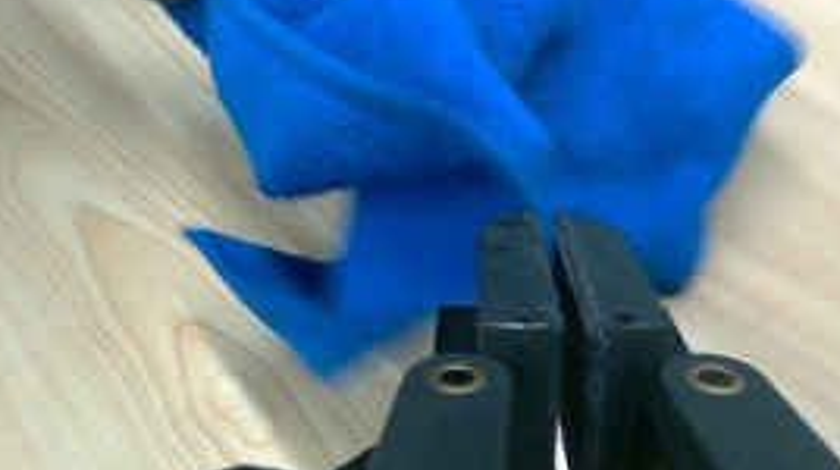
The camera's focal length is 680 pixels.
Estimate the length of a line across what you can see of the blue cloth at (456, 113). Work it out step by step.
Actual size ≈ 15.7 cm
Edge pixels: (253, 156), (790, 43)
Apparent size = sqrt((790 - 253)^2 + (156 - 43)^2) = 549 px
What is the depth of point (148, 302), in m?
0.19
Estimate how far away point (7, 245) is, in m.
0.20
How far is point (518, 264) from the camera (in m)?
0.09
